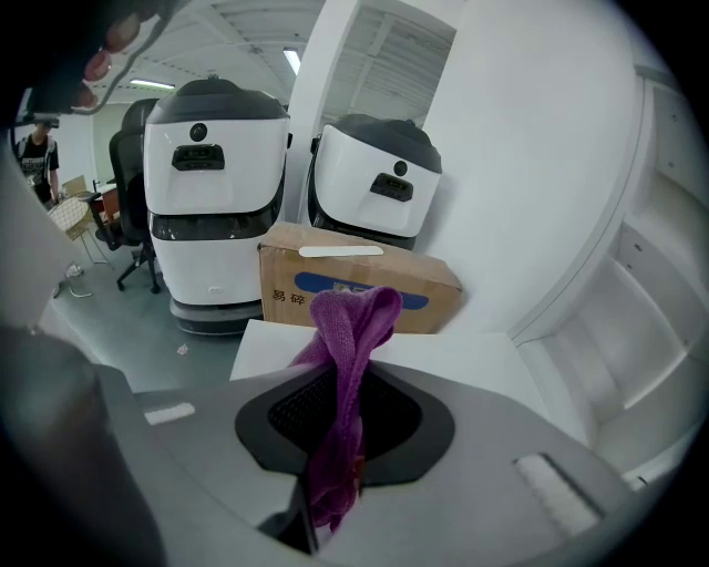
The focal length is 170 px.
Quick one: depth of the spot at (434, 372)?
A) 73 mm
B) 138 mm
B

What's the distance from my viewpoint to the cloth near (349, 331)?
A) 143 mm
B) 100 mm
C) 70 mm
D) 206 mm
B

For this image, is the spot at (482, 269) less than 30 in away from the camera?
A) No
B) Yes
B

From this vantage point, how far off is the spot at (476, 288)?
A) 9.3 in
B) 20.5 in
B

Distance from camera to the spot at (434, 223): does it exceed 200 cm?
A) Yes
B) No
B

